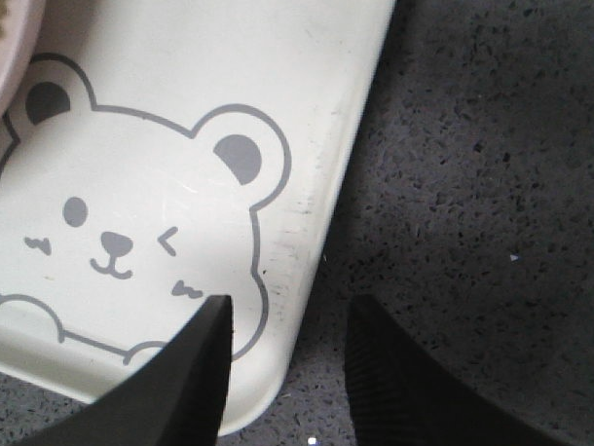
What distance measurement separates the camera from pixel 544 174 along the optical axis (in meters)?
0.15

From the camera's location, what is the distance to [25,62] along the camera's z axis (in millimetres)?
142

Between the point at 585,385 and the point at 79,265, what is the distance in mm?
173

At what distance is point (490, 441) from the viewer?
0.206 feet

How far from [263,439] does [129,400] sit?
0.12 meters

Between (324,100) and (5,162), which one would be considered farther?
(5,162)

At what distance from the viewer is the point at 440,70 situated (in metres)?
0.15

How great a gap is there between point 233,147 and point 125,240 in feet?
0.17

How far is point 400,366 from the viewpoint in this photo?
0.280 ft

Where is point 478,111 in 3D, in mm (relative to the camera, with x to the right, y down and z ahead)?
(55, -34, 147)

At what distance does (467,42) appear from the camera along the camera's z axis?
0.475ft

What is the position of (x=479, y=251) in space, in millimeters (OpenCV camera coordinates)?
(58, 9, 153)

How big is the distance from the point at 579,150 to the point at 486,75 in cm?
3.6

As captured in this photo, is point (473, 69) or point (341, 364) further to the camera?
point (341, 364)

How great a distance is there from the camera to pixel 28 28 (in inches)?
5.37

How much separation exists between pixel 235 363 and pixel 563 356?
4.18 inches

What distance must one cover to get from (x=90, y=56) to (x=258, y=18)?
2.32 inches

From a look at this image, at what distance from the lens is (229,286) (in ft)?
0.54

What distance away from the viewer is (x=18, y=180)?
171 millimetres

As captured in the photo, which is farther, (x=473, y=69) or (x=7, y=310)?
(x=7, y=310)

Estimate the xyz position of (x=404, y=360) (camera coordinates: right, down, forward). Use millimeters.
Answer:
(19, 24, 87)
